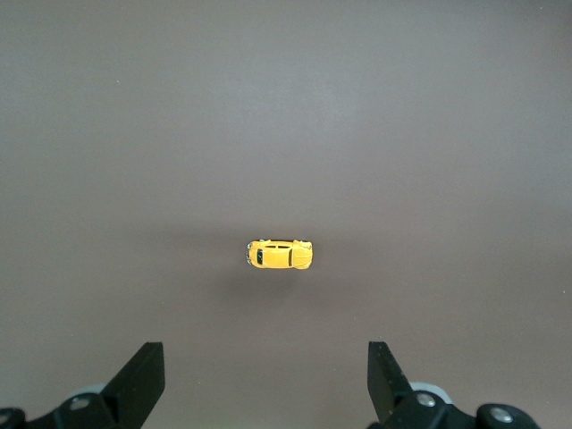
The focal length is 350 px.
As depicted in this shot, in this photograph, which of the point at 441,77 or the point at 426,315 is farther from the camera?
the point at 426,315

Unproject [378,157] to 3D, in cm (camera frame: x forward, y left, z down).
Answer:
(56.8, -14.7, -10.0)

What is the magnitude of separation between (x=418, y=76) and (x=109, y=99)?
491 mm

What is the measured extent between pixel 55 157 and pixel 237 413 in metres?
0.552

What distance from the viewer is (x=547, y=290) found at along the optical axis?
0.615 m

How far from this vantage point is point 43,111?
1.790 feet

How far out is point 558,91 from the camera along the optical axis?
55.3 cm

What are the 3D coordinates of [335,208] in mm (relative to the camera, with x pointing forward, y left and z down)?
(583, -79, -16)

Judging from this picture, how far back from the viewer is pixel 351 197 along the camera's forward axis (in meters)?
0.580

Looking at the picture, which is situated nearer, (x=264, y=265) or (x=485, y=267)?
(x=264, y=265)

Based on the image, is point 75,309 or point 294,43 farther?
point 75,309

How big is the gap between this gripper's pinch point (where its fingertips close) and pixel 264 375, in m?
0.525

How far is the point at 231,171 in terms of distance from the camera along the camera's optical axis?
569mm

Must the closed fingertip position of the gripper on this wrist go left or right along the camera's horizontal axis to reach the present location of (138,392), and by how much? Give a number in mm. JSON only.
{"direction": "left", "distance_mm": 45}

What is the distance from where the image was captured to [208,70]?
53.9 cm

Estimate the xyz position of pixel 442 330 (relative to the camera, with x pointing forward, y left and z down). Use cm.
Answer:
(62.5, -28.0, 20.3)

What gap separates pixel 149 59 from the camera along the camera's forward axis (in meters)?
0.534

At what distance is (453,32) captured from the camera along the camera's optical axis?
0.535m

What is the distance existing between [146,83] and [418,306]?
1.941 feet

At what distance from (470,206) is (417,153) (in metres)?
0.132

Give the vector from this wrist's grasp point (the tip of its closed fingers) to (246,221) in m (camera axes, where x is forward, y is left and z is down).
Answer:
(0.420, 0.061, -0.058)

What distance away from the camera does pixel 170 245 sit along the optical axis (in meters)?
0.589

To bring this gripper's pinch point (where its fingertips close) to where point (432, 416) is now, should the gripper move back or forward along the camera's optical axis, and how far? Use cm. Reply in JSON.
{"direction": "back", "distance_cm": 6.5}

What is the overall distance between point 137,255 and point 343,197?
0.365 metres

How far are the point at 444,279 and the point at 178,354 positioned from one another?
0.496 metres
